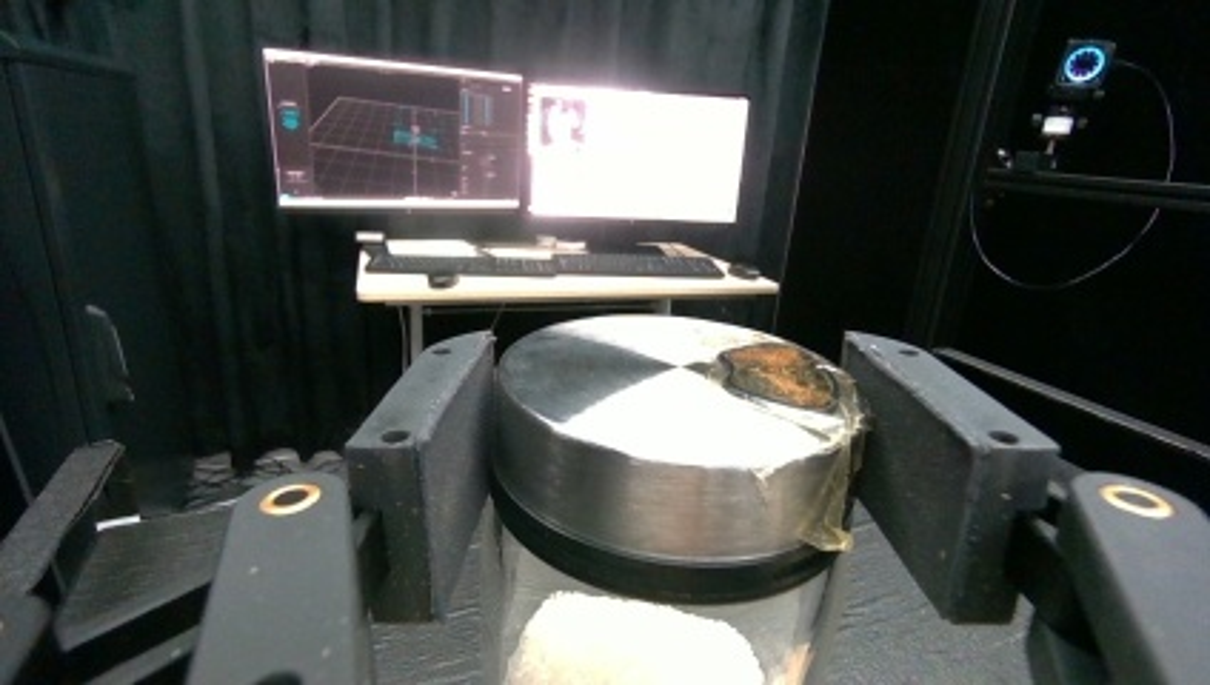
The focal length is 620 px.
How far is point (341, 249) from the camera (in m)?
2.011
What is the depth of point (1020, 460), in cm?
6.7
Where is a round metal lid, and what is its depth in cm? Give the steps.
Location: (683, 420)
Edges: (501, 425), (854, 454)
Size in the image = sqrt((854 - 501)**2 + (454 - 425)**2) = 354 px
True size ~ 4.6 cm
Depth = focal length * true size / size in the image = 620 * 4.6 / 354 = 8.1 cm
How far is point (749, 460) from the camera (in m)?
0.071
